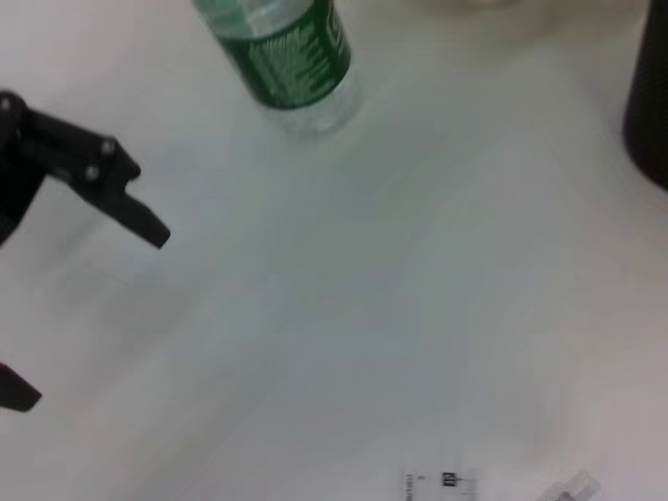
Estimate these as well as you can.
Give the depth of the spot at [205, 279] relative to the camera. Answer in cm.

roughly 32.9 centimetres

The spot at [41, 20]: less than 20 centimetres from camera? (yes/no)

no

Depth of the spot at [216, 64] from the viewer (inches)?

roughly 15.5 inches

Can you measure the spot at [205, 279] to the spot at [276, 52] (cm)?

roughly 12.0 centimetres

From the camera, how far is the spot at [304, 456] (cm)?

roughly 27.7 centimetres

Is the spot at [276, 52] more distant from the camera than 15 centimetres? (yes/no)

yes

